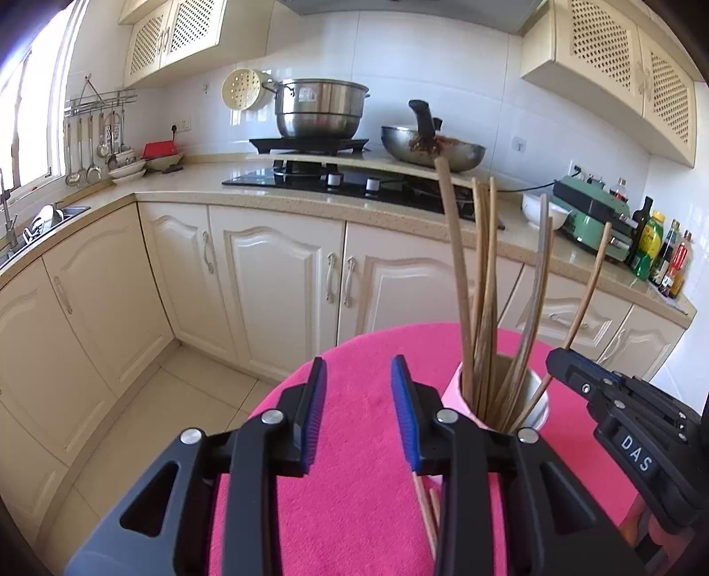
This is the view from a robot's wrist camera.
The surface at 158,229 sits 73.6 centimeters from the camera.
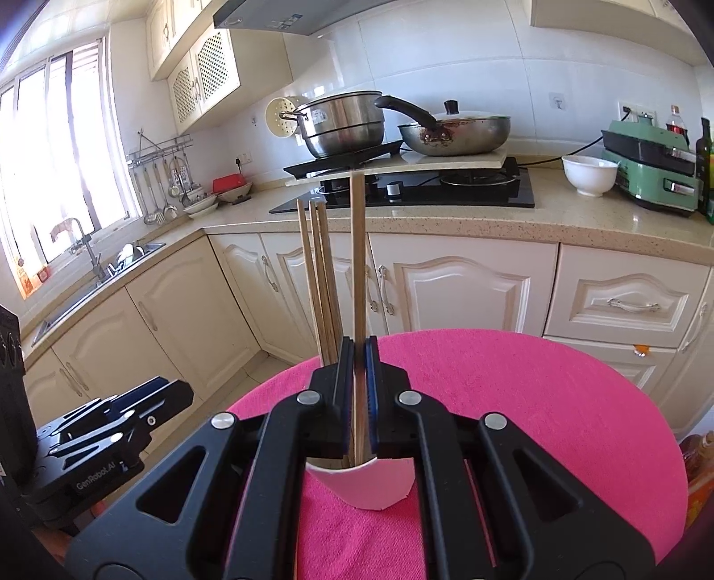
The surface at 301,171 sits 78.3 centimeters from the camera.
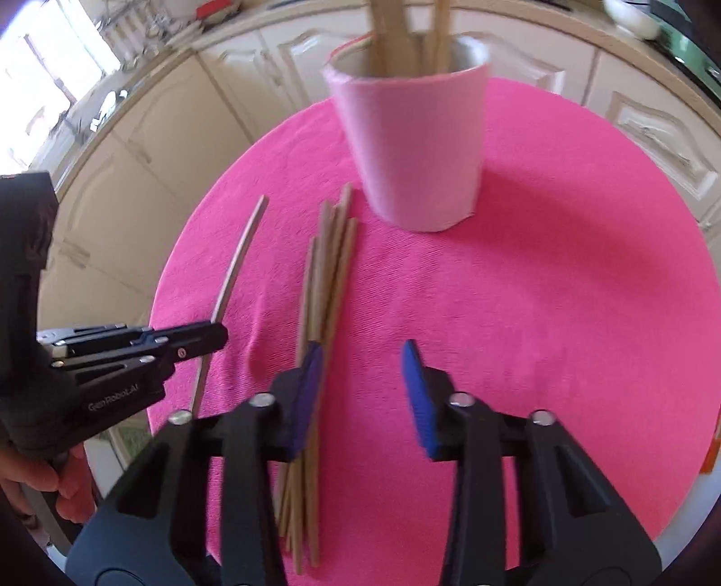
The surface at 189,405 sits 15.7 centimeters from the camera.
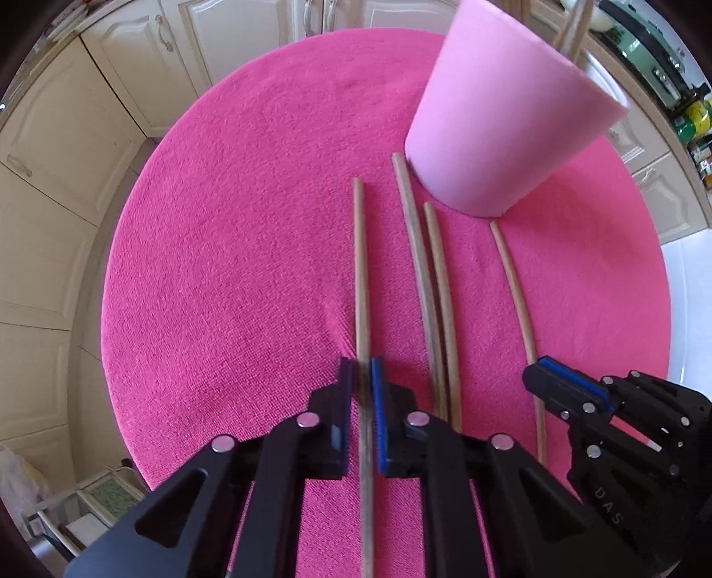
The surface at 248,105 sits 13.8 centimeters from the camera.
